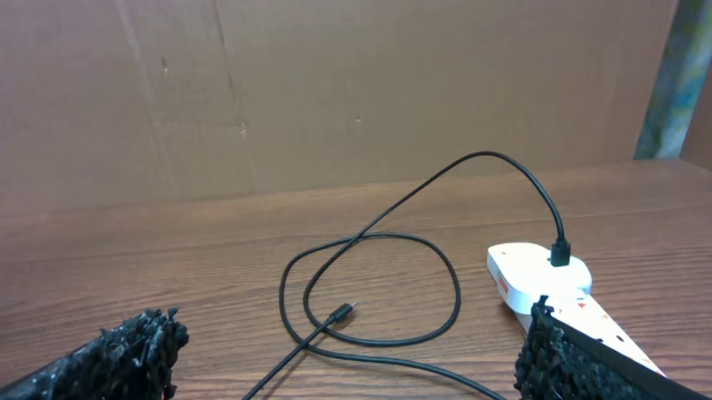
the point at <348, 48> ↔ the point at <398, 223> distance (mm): 278
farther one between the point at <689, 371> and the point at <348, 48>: point at <348, 48>
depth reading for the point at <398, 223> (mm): 510
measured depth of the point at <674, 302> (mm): 332
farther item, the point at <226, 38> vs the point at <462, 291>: point at <226, 38>
